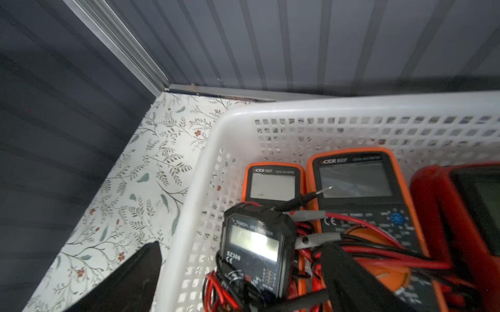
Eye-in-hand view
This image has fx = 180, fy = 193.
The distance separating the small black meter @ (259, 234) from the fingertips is 55 millimetres.
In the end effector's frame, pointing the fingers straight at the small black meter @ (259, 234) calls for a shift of 13 millimetres to the right and 34 millimetres down.
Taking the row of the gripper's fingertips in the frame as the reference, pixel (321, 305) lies below it.
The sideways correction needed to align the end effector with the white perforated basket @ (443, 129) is 198 millimetres to the right.
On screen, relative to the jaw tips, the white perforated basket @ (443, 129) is higher.
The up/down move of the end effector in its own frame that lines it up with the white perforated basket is 30 millimetres up.
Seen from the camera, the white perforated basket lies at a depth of 173 millimetres.
